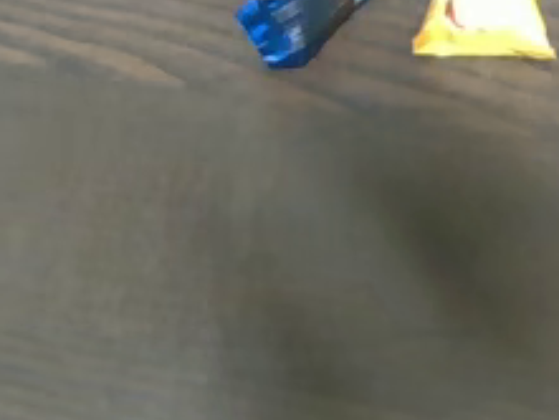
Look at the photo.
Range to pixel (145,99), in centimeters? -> 38.0 cm
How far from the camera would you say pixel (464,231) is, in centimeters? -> 34.8 cm
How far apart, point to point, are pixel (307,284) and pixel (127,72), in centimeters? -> 13.0 cm
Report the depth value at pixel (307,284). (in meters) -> 0.339 m
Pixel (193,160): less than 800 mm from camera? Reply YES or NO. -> YES
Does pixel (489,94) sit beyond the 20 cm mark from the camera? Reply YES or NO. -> YES
